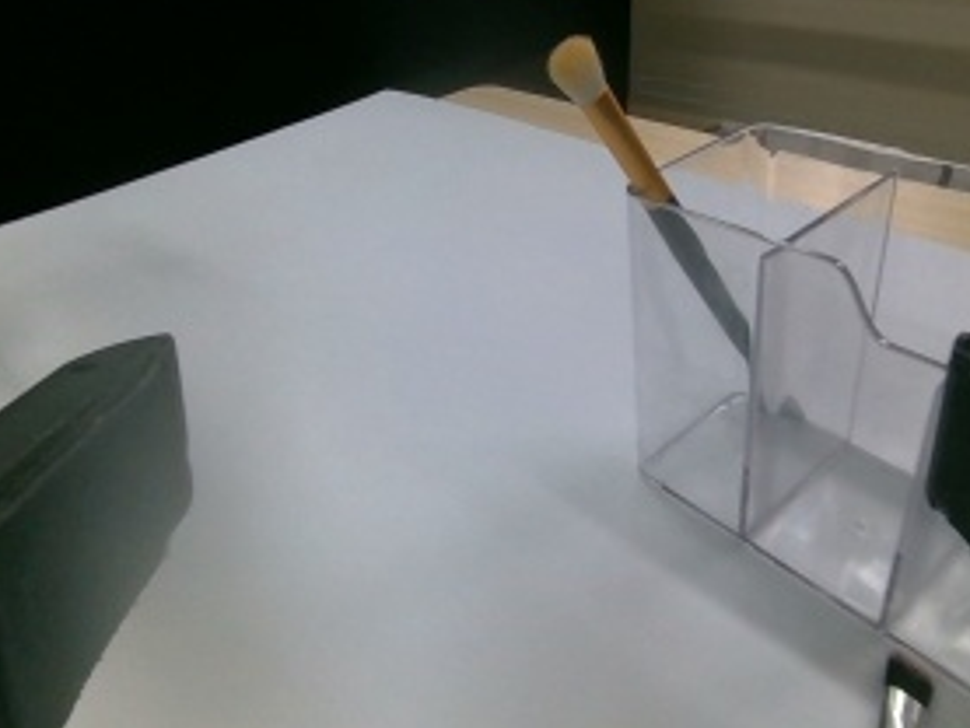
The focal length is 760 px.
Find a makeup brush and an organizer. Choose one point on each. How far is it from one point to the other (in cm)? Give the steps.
Makeup brush: pixel (576, 71), depth ≈ 16.9 cm
Organizer: pixel (824, 218), depth ≈ 18.1 cm
Offset across the image ≈ 6.8 cm
Depth offset = 18.1 - 16.9 = 1.2 cm
Straight-line distance = √(offset across the image² + depth offset²) = √(6.8² + 1.2²) = 6.9 cm
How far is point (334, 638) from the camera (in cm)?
20.9
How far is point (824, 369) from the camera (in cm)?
16.8
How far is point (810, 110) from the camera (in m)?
1.522
